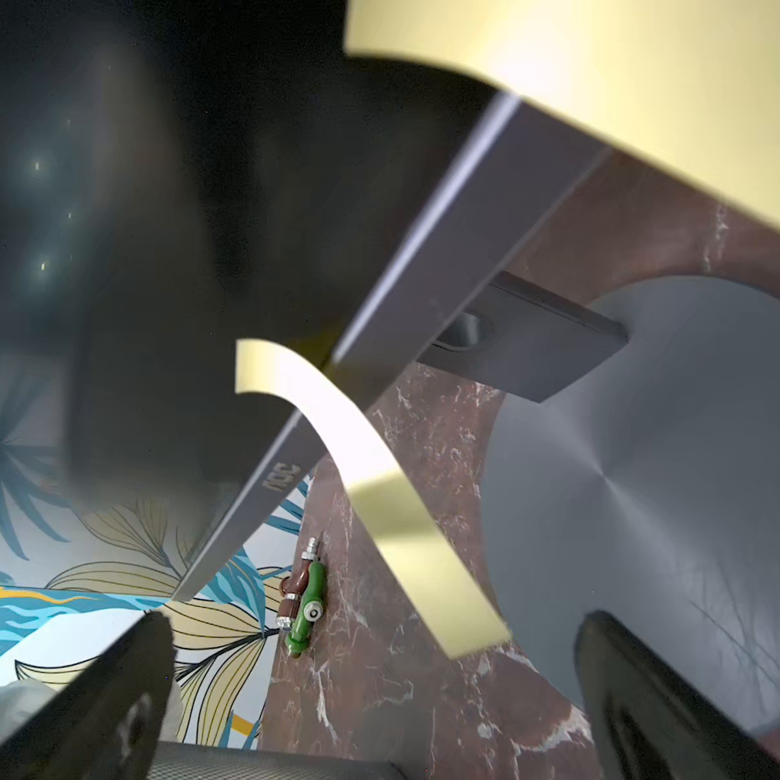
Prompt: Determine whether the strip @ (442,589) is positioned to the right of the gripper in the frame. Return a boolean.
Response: true

